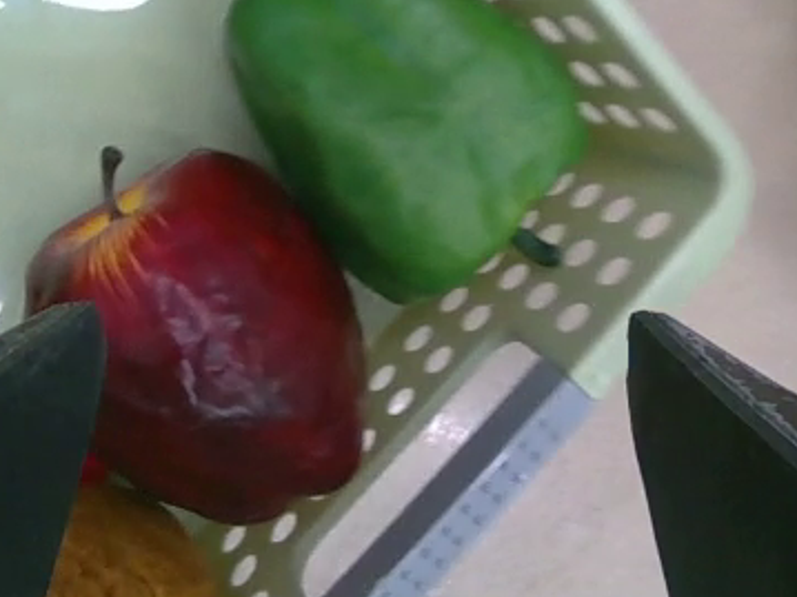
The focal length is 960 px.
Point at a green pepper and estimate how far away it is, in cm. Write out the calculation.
Pixel: (414, 103)
Edges: (291, 191), (528, 30)
Size in pixels = sqrt((528 - 291)^2 + (191 - 30)^2) = 287 px
Real size: about 6.7 cm
Distance = focal length * real size / size in pixels = 960 * 6.7 / 287 = 22.4 cm
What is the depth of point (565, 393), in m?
0.215
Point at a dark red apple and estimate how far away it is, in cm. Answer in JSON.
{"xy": [198, 262], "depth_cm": 20.5}
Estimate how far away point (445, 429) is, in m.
0.226
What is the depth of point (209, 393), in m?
0.204
